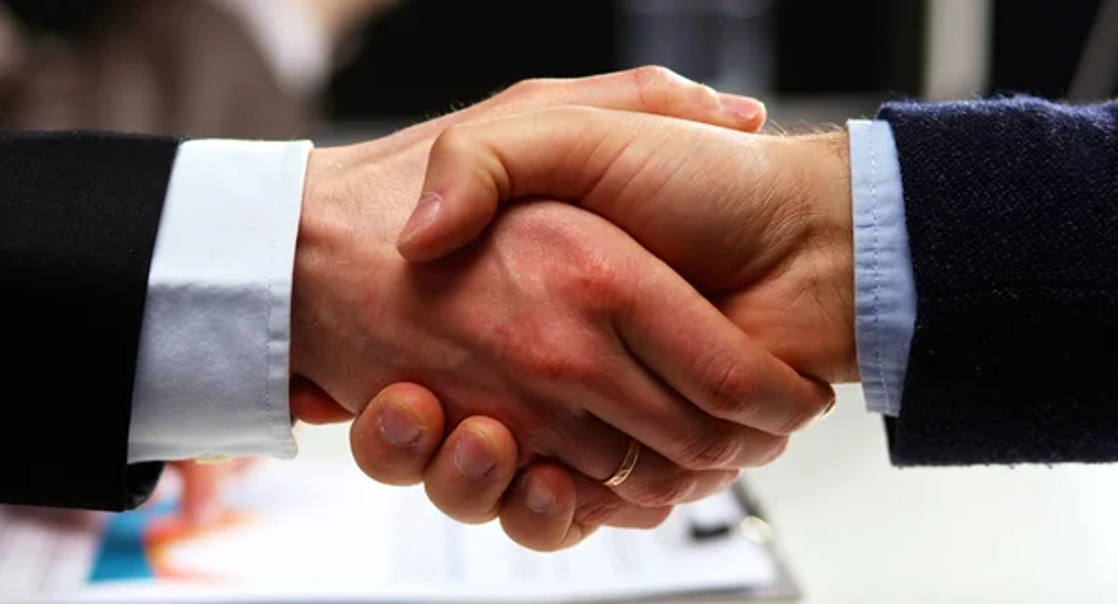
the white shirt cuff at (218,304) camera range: 0.487 m
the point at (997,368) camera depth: 0.462 m
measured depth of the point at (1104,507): 0.586 m
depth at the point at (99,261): 0.470 m
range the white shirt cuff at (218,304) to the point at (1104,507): 0.290 m
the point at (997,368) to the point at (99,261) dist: 0.231 m
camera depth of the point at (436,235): 0.479 m
